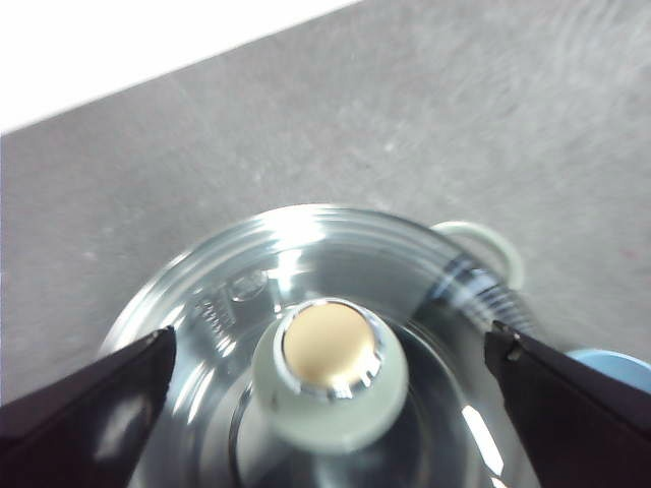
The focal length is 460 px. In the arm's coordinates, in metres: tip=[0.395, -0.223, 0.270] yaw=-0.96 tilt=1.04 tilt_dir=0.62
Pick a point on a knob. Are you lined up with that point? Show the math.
Knob: at (330, 372)
Where the gripper would land, going straight down: (336, 427)
Offset right in the image ≈ -0.002 m
Offset up in the image ≈ 0.014 m
Image right, in the arm's axes = (cos(yaw), sin(yaw)) = (cos(-0.96), sin(-0.96)) = (0.574, -0.819)
Image up, in the arm's axes = (-sin(yaw), cos(yaw)) = (0.819, 0.574)
Move = offset right × image right + offset up × image up = -0.002 × (0.574, -0.819) + 0.014 × (0.819, 0.574) = (0.010, 0.010) m
Goal = tip + move = (0.395, -0.223) + (0.010, 0.010) = (0.405, -0.213) m
Distance to move = √(0.010² + 0.010²) = 0.014 m
Lined up (within 0.02 m)? 0.014 < 0.02, so yes
